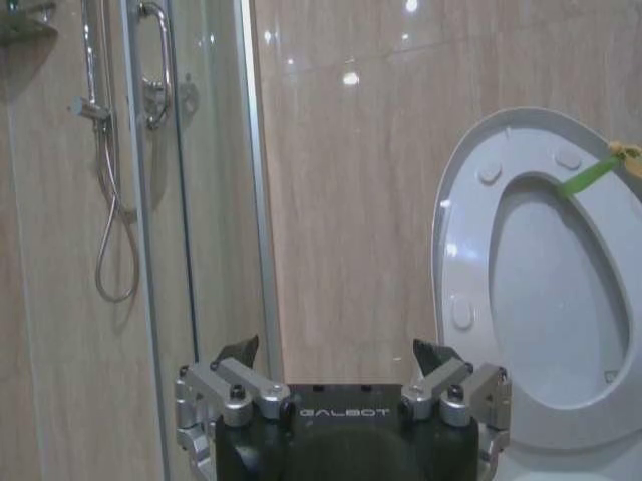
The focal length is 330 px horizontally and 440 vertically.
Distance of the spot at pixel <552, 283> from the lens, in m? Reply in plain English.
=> Somewhere near 0.582 m.
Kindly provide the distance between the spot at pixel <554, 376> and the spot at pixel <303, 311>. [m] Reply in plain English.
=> Approximately 0.595 m.
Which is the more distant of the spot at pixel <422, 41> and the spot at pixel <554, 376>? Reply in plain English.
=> The spot at pixel <422, 41> is further away.
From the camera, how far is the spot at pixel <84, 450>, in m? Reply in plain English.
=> The camera is 1.053 m from the spot at pixel <84, 450>.
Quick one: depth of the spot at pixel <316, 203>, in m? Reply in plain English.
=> 0.940 m, roughly.
